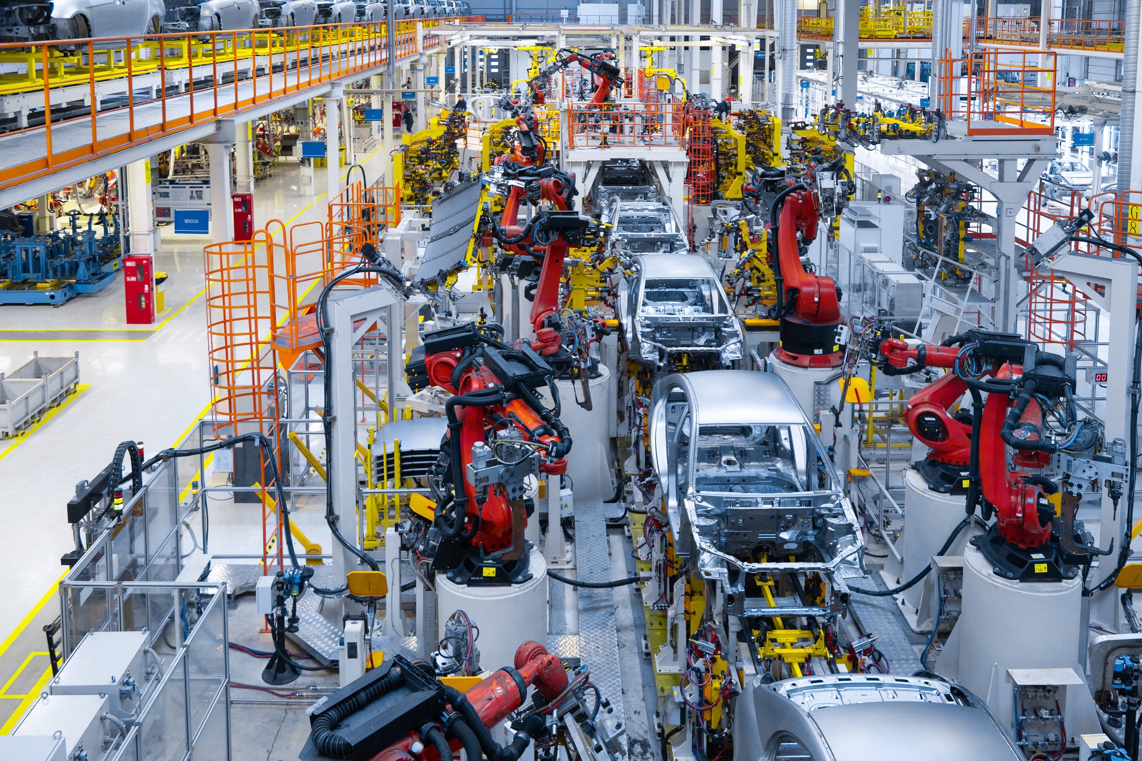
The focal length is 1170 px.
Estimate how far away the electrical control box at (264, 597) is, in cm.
696.9
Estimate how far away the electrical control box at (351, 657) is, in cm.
625.0
